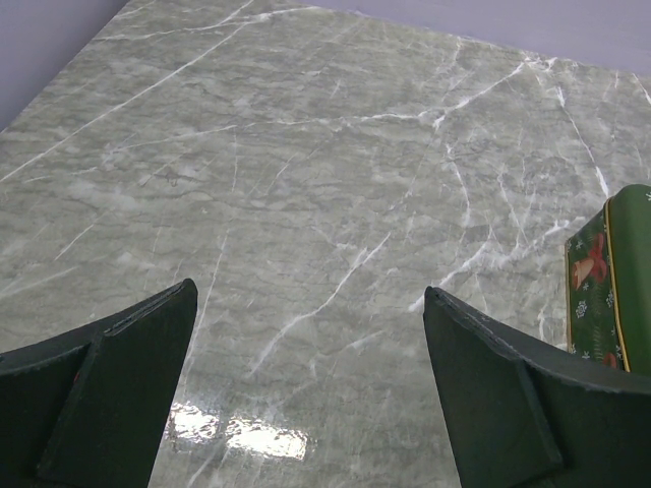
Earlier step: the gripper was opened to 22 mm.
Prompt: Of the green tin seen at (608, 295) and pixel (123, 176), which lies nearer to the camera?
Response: green tin seen at (608, 295)

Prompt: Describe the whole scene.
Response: A glossy grey surface with white marble-like veins fills most of the view, with plain pale purplish-grey areas beyond its edges. Two dark gripper fingers reach in from the bottom corners, and a green container with red and gold details is partly visible on the right. Bright light reflects off the surface near the bottom.

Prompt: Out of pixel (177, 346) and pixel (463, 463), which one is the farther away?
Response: pixel (177, 346)

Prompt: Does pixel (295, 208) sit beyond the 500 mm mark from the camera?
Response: no

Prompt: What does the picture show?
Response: A gripper's two dark jaws are over a grey marble-patterned surface, with a green decorated container at the right edge.

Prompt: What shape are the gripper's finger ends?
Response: Pointed and wedge-like

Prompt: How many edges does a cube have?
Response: A cube has 12 edges.

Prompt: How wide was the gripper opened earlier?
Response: 22 mm

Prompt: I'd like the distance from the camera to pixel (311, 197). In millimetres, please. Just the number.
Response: 285

